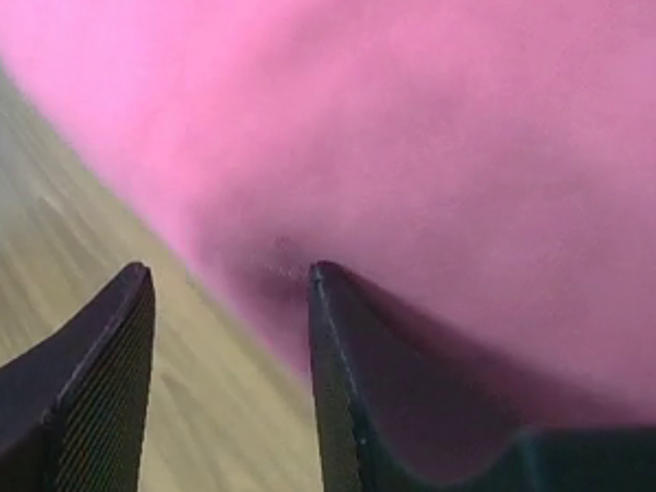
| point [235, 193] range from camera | 16.8 centimeters. |
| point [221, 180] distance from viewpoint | 17.0 centimeters. |
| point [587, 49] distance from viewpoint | 11.5 centimeters. |
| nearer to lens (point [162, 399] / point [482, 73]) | Point [482, 73]. |
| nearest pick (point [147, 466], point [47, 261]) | Point [147, 466]. |
